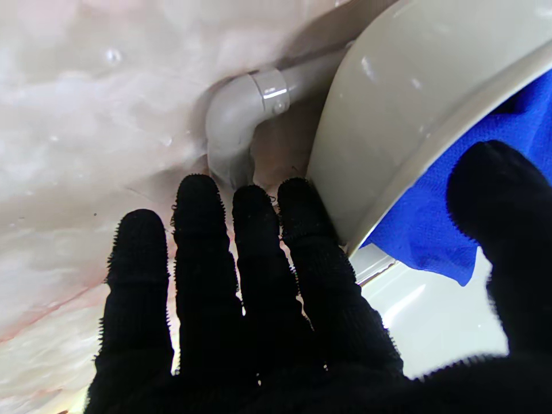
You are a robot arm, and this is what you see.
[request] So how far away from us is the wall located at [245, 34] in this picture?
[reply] 4.1 inches.
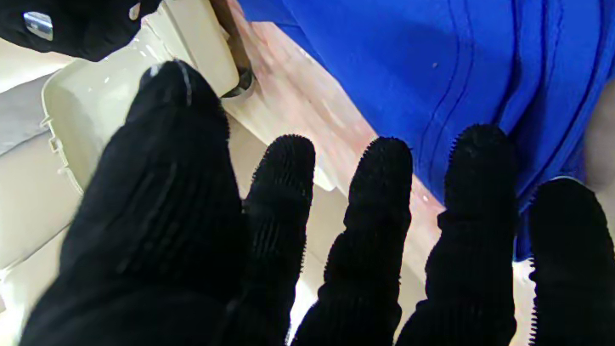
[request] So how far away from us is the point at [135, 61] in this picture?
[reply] 27.8 inches.
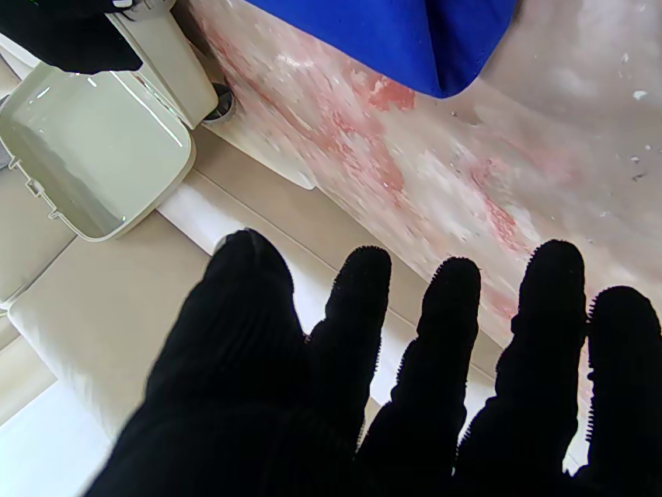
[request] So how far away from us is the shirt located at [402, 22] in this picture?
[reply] 5.1 inches.
